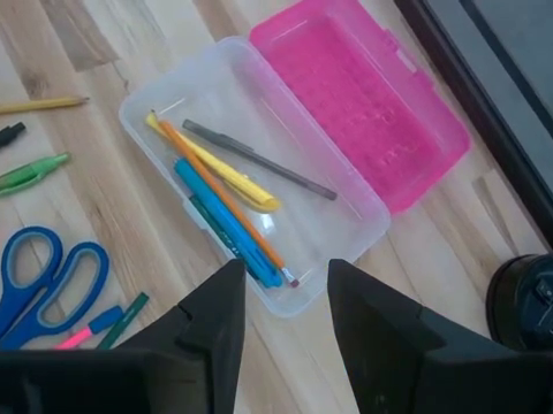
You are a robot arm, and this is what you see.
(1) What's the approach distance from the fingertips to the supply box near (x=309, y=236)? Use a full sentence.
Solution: The fingertips would draw even with the supply box near (x=309, y=236) after a forward move of 20.8 cm.
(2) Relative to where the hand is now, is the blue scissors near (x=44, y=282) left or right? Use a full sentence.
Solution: The blue scissors near (x=44, y=282) lies to the gripper's left.
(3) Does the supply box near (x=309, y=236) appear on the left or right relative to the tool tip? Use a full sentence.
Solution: Compared with the jaws, the supply box near (x=309, y=236) is off to the right.
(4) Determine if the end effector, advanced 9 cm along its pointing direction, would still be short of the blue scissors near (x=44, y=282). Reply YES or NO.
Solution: YES.
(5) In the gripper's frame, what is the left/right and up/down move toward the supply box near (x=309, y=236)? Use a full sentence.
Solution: To line the gripper up with the supply box near (x=309, y=236) in its own frame, it should move 4.0 cm to the right and 8.3 cm down.
